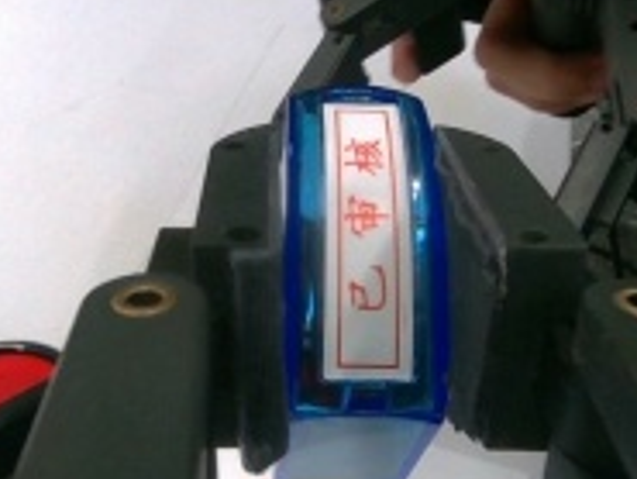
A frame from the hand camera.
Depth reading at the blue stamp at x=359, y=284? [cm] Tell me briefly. Depth: 9.6 centimeters.
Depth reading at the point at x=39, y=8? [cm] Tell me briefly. Depth: 49.4 centimeters.
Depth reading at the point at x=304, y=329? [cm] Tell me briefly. Depth: 9.5 centimeters.
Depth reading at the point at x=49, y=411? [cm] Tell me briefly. Depth: 6.3 centimeters.
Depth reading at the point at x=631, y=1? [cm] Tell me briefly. Depth: 19.1 centimeters.
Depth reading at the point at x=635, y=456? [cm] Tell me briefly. Depth: 6.7 centimeters.
